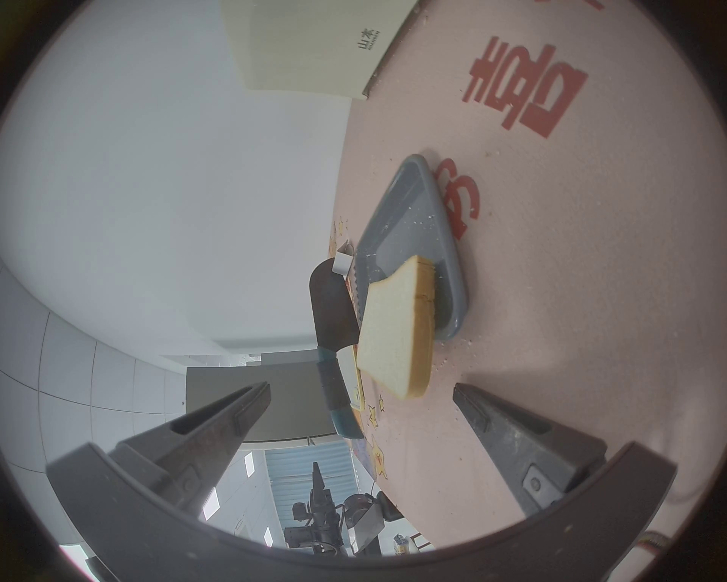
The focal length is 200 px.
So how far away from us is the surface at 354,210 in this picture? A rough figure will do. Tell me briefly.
Somewhere near 0.30 m.

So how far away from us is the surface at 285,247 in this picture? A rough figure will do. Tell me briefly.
Somewhere near 0.58 m.

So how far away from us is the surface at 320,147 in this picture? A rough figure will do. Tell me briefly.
Somewhere near 0.35 m.

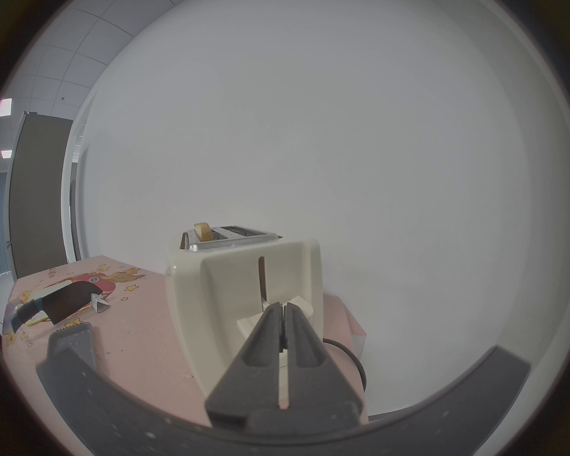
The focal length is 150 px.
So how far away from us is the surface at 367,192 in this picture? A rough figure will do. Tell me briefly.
Somewhere near 0.29 m.

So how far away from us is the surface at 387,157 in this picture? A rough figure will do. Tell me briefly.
Somewhere near 0.27 m.

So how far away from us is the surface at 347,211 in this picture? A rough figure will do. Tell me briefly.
Somewhere near 0.30 m.

